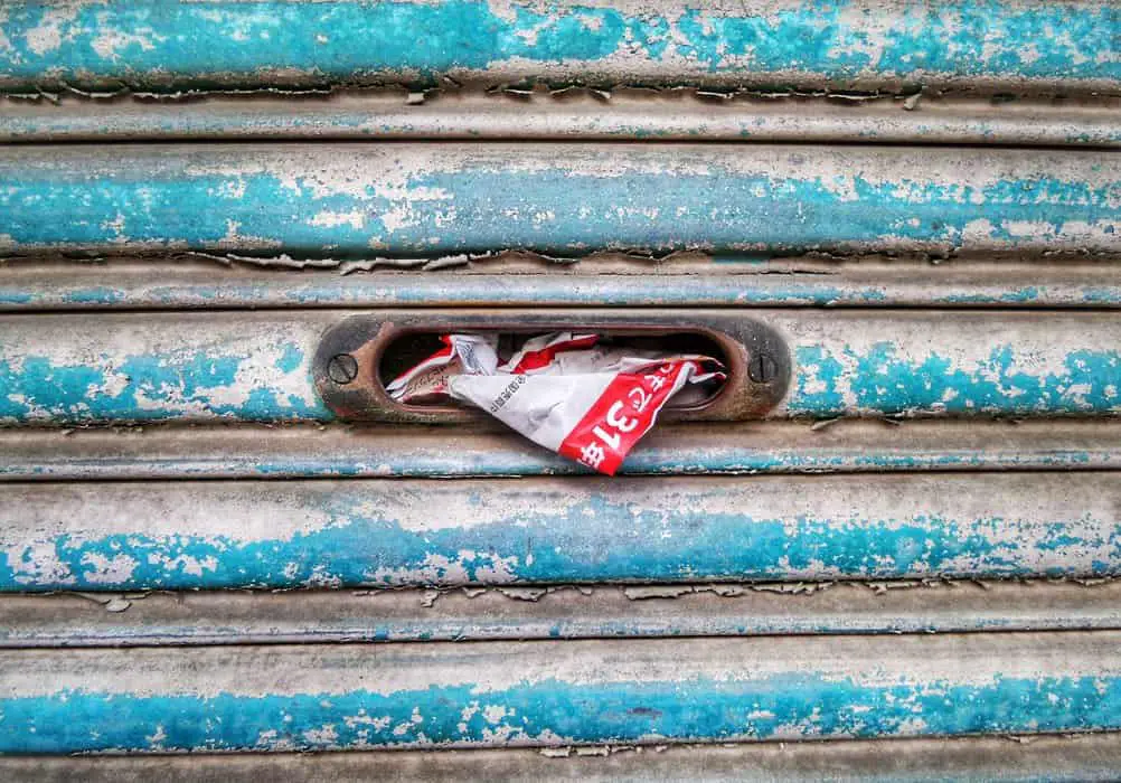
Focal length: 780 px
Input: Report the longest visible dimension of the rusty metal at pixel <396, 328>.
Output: I'd put the rusty metal at pixel <396, 328> at 22.1 cm.
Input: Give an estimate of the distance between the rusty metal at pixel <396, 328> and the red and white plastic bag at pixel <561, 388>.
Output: Roughly 8.1 cm.
